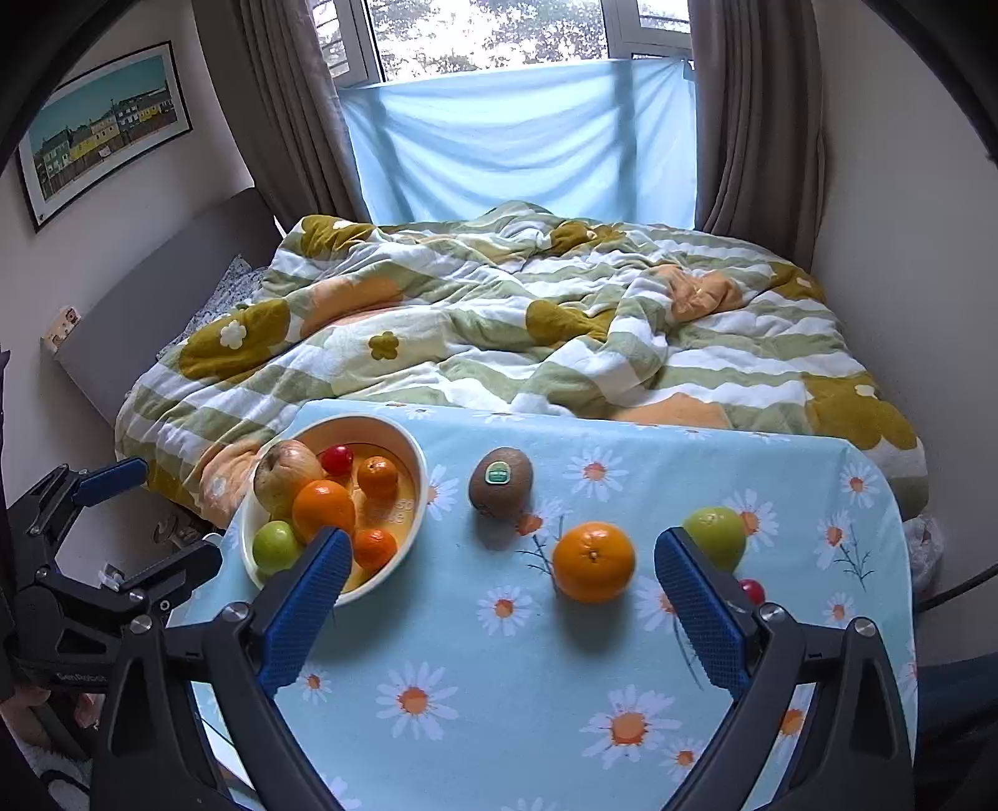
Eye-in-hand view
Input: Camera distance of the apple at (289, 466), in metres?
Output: Depth: 0.298m.
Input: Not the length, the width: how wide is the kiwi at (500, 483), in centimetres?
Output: Probably around 4.8cm.
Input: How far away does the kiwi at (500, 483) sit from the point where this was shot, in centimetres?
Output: It's 29.8cm away.
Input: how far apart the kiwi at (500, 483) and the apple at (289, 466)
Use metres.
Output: About 0.185m apart.
